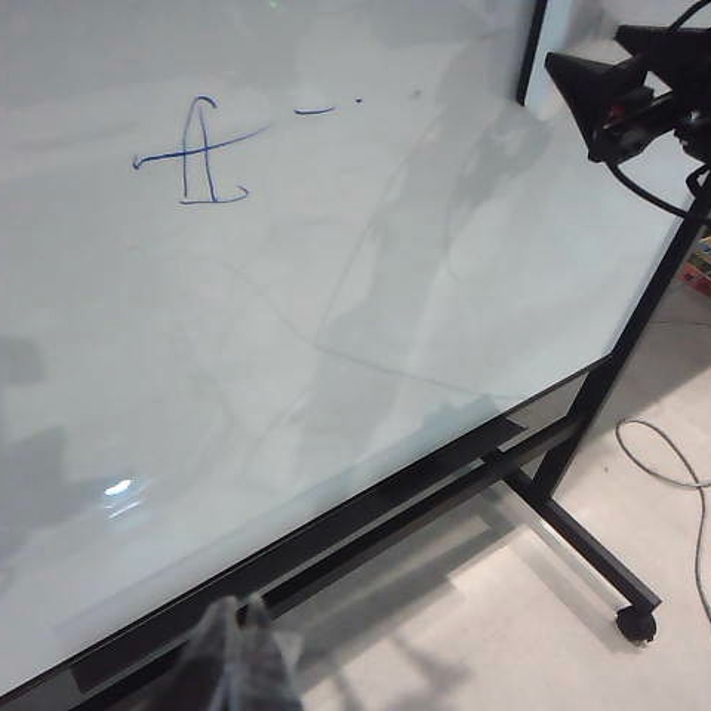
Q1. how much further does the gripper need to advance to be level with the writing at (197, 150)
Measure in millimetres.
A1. It's 309 millimetres.

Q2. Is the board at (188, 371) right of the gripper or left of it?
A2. Going by the photo, left.

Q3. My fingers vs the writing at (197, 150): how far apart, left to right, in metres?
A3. Roughly 0.052 metres left for the writing at (197, 150).

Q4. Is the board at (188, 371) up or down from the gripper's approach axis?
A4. It's down in the gripper's frame.

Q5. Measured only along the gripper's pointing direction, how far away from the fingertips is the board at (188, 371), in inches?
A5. The board at (188, 371): 13.4 inches.

